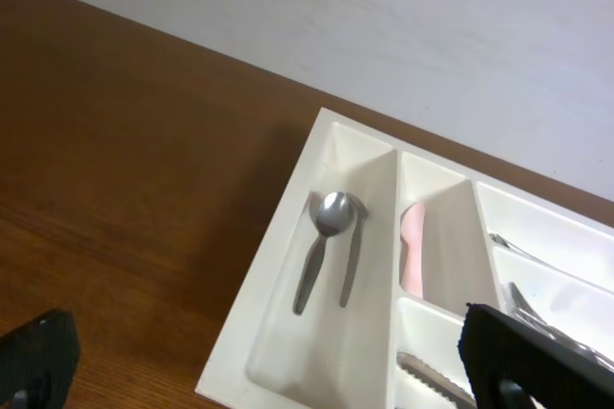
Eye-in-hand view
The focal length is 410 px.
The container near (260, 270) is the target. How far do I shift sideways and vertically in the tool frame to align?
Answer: You'd move 0.5 cm left and 5.3 cm down.
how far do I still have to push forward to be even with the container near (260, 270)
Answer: Around 9.0 cm forward.
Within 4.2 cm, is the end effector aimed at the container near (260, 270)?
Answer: no
